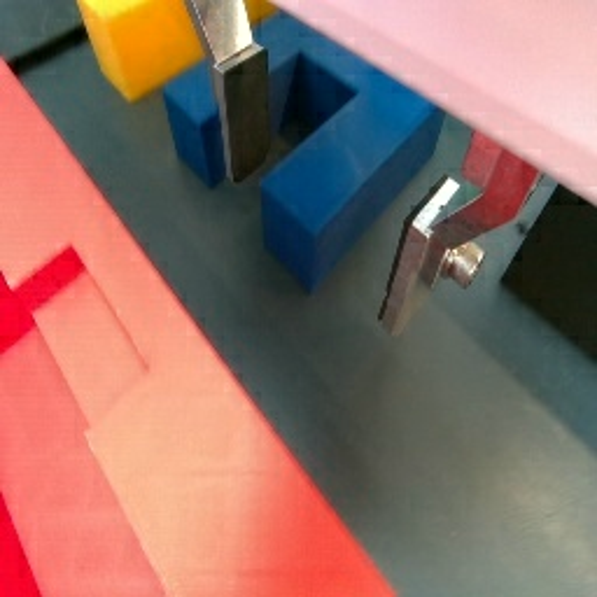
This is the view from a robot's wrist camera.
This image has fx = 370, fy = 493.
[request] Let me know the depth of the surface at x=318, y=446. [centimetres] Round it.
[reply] Approximately 13 cm.
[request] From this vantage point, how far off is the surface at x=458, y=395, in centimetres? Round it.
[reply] Roughly 14 cm.
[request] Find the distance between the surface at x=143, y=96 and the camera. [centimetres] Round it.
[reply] 22 cm from the camera.
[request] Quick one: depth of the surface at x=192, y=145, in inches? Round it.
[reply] Close to 7 in.
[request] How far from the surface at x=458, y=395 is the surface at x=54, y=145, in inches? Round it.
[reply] Just about 6 in.
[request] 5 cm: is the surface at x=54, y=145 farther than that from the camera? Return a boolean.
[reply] True
